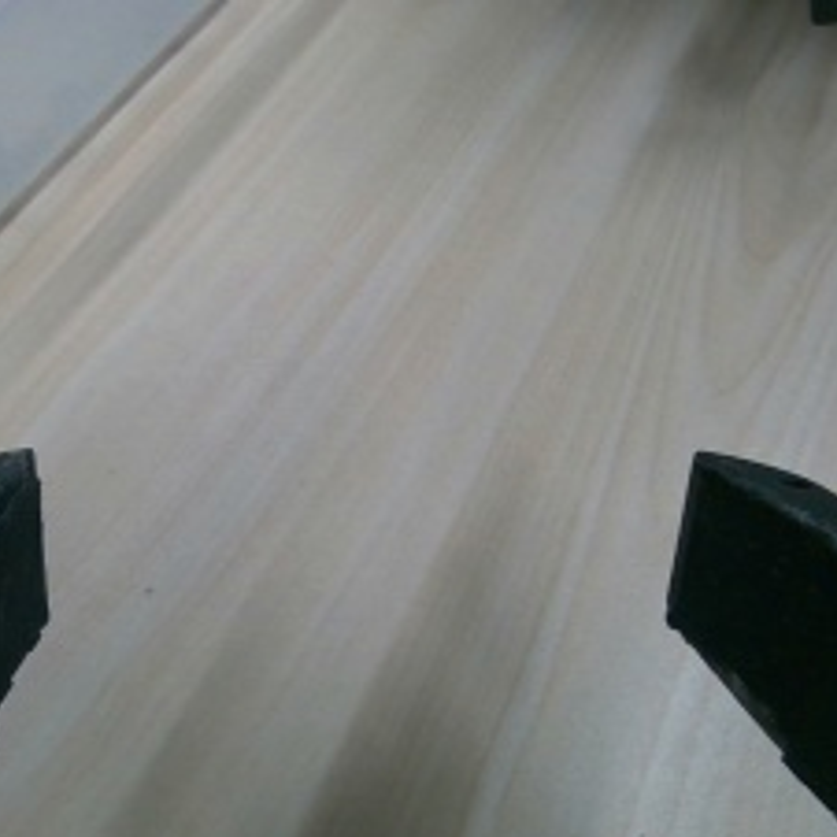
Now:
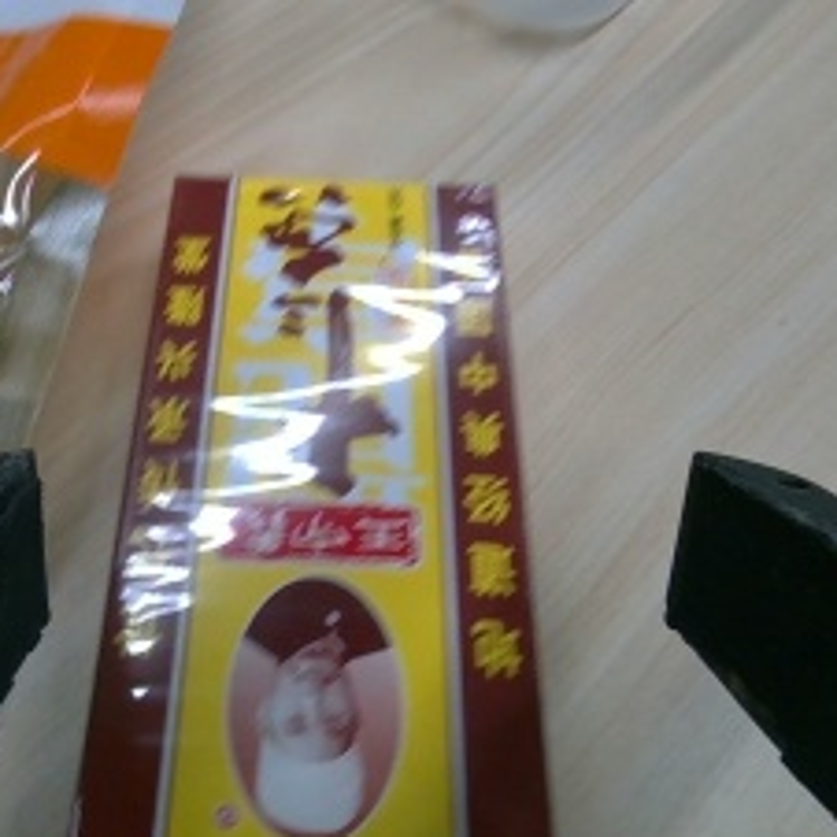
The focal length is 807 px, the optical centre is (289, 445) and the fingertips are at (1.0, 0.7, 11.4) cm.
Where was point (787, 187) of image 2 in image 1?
[177, 401]
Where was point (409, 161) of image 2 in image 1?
out of view
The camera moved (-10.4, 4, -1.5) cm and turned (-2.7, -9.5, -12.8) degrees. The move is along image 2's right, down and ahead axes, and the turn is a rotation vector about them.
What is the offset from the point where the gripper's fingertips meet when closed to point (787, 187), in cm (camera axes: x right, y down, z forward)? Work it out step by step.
Match in image 1: (177, 401)
Lens distortion: small
With the camera's turn undone = (177, 401) rotated by (2.7, 9.5, 12.8) degrees = (327, 355)
Shift in x = 327 − 787 = -460 px
Pixels from centre = 327 − 289 = 38 px
Depth = (focal length × move right − pixels from centre × move ahead) ÷ shift = (807 × (-10.4) − 38 × (-1.5)) ÷ (-460) = (-8392.8 − (-57)) ÷ (-460) = -8335.8 ÷ (-460) = 18.1 cm
Right of the camera ≈ 11.3 cm
Down from the camera ≈ -5.9 cm
Offset = (right, down, depth) − fingertips = (11.3, -5.9, 18.1) − (1.0, 0.7, 11.4) = (10.3, -6.6, 6.7) cm
Between the fingers? no
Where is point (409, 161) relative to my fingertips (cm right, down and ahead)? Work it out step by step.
Match in image 1: out of view, so can't triangulate
Depth ≈ 18.4 cm
Right of the camera = (x − centre x) × depth ÷ focal length = (409 − 289) × 18.4 ÷ 807 = 2.7 cm
Down from the camera = (y − centre y) × depth ÷ focal length = (161 − 445) × 18.4 ÷ 807 = -6.5 cm
Offset = (right, down, depth) − fingertips = (2.7, -6.5, 18.4) − (1.0, 0.7, 11.4) = (1.7, -7.2, 7.0) cm
Between the fingers? no
